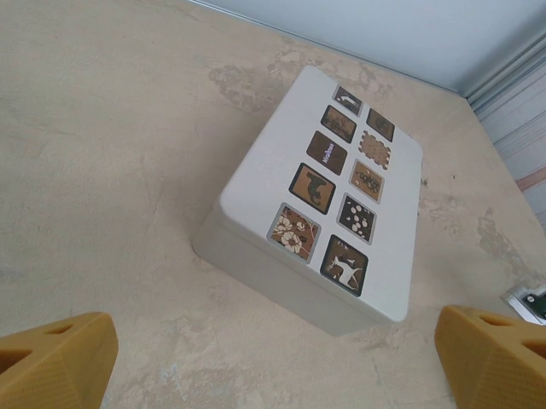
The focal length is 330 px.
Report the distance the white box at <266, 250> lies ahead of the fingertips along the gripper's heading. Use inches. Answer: 5.5 inches
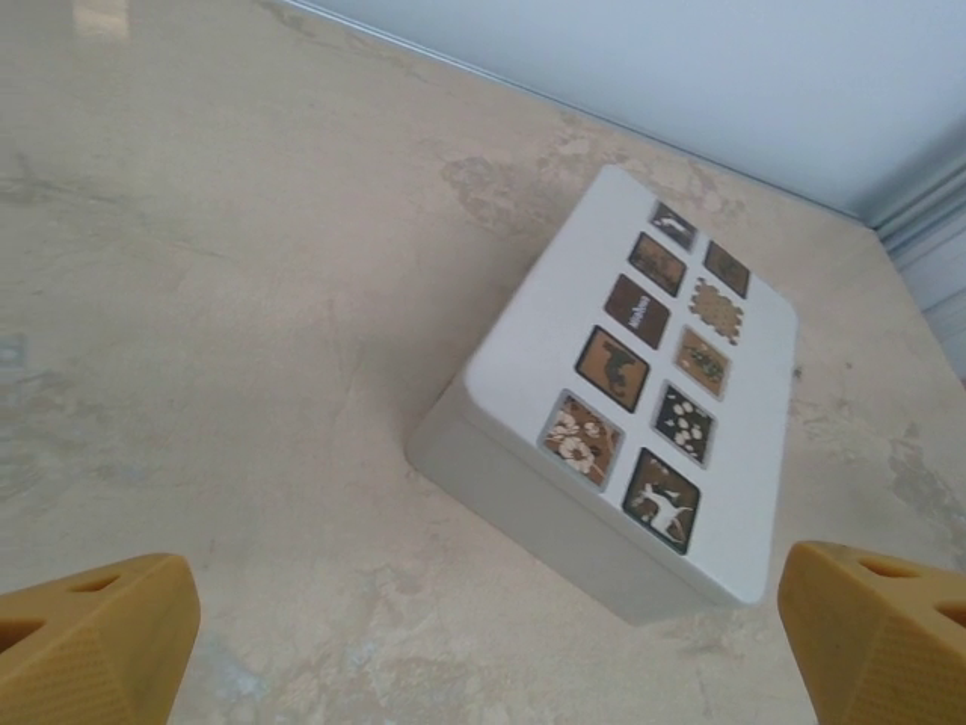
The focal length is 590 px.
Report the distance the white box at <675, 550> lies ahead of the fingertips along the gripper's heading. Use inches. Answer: 5.2 inches
